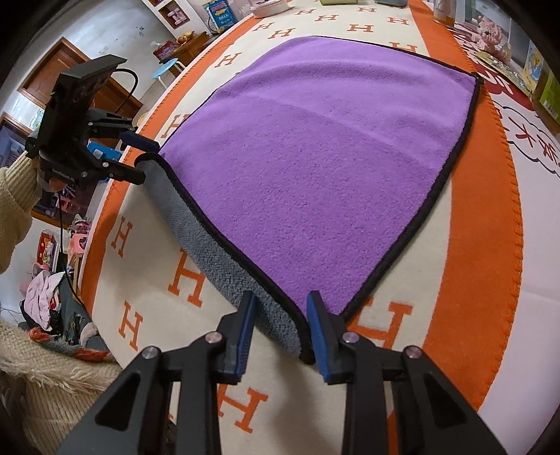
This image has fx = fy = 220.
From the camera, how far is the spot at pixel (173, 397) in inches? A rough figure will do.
Roughly 6 in.
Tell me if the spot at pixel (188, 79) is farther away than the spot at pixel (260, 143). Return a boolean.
True
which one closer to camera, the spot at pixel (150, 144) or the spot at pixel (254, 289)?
It's the spot at pixel (254, 289).
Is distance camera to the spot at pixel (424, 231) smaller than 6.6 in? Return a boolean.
True
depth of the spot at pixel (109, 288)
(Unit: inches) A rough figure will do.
Its depth is about 8 in.
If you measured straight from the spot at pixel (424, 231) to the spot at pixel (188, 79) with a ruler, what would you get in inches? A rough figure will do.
Approximately 18 in.
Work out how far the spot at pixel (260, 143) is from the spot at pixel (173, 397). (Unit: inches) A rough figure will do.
Just about 10 in.
